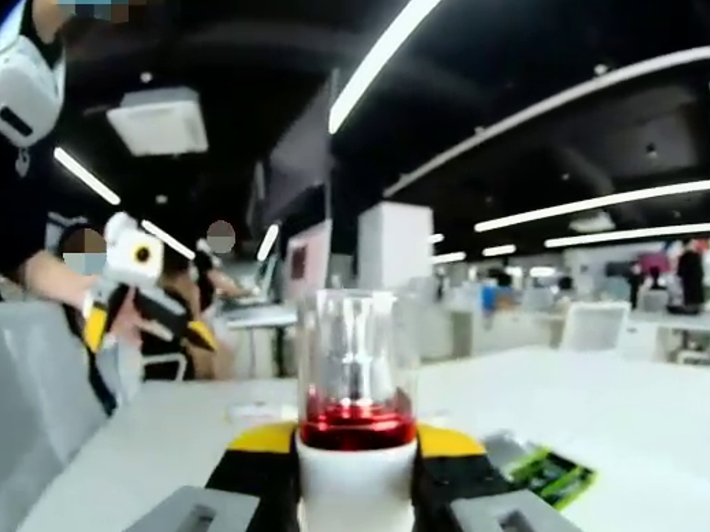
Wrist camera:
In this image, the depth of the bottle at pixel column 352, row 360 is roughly 0.3ft.
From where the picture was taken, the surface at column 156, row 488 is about 0.5ft away.
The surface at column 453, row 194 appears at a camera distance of 15.1ft.
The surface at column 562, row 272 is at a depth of 12.4ft.
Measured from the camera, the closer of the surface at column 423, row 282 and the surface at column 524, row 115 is the surface at column 524, row 115.
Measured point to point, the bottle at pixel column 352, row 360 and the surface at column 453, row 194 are 16.3ft apart.
